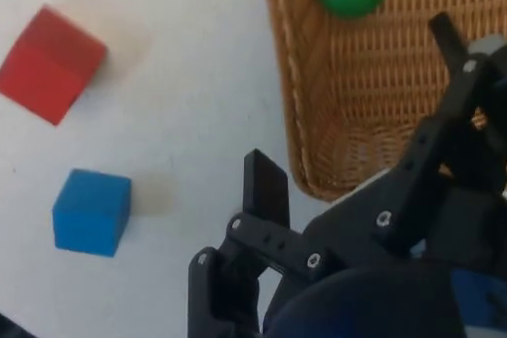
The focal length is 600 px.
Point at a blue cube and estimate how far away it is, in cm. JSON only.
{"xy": [91, 210], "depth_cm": 48.3}
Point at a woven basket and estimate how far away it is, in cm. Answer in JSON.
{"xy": [363, 78], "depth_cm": 41.5}
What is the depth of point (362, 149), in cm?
44.0
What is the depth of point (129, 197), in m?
0.529
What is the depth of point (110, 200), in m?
0.495
